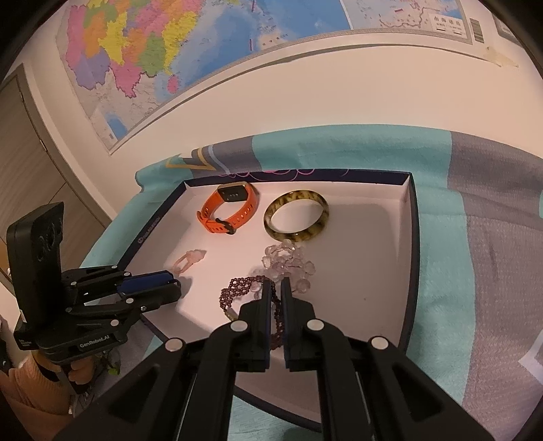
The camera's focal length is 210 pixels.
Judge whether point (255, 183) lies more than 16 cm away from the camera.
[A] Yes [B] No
A
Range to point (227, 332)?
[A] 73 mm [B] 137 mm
A
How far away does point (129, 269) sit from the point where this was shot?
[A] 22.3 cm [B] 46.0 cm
A
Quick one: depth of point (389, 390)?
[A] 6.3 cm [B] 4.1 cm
B
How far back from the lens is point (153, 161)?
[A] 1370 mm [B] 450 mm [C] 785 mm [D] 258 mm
B
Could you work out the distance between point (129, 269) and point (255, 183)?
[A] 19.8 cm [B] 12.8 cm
A
